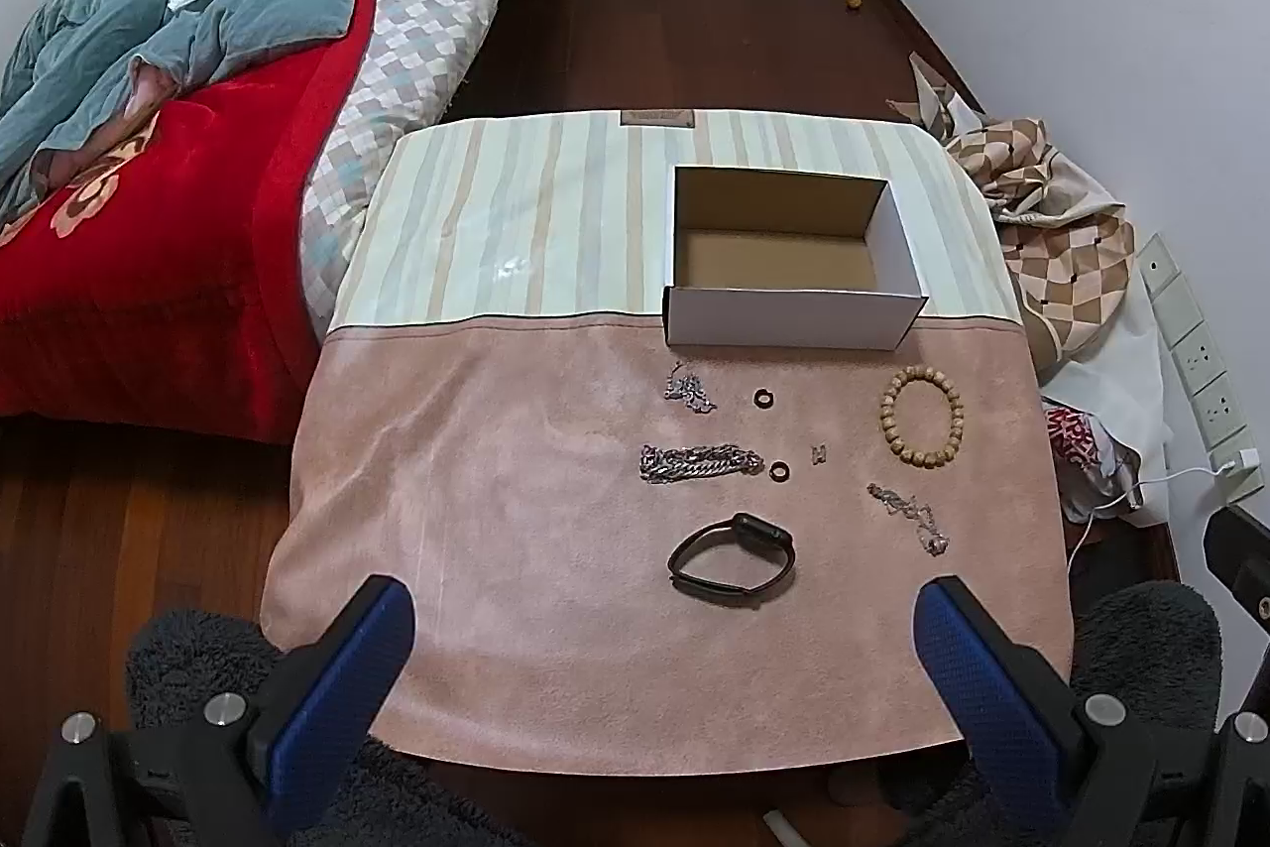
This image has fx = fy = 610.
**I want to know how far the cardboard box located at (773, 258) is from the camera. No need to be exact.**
48 cm.

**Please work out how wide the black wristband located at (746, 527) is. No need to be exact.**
5 cm.

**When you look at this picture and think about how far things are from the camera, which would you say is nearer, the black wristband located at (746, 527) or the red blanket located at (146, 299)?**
The black wristband.

